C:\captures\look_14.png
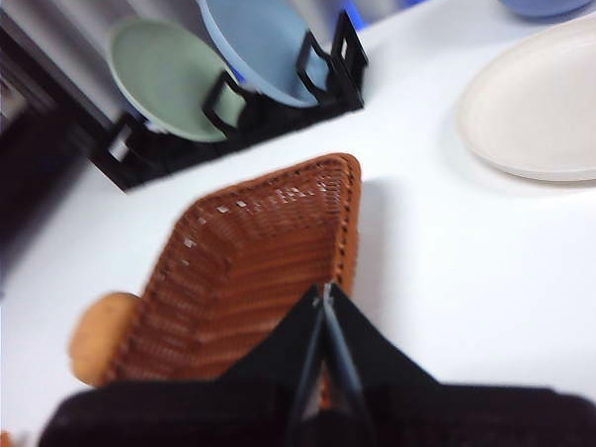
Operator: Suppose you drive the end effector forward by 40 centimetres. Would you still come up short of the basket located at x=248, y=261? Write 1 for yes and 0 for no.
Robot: 0
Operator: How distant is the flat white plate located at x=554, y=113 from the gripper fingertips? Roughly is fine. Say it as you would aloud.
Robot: Thirty-four centimetres.
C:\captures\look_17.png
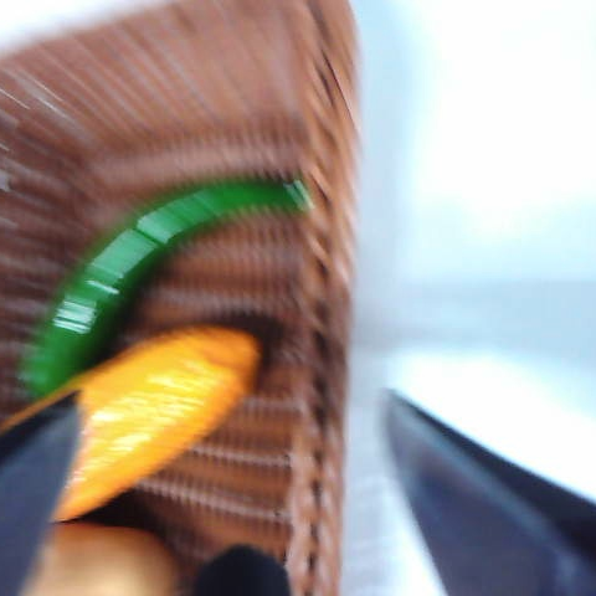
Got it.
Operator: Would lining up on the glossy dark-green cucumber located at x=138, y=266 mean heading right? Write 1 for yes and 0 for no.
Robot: 0
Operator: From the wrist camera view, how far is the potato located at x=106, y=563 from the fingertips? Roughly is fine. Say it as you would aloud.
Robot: Seven centimetres.
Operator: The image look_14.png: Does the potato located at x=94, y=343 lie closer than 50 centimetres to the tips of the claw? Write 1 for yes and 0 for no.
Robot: 1
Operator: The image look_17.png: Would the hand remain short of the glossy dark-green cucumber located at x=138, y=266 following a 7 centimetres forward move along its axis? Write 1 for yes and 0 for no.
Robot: 1
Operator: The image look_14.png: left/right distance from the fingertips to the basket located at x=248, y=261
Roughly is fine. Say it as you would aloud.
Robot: Left: seven centimetres.
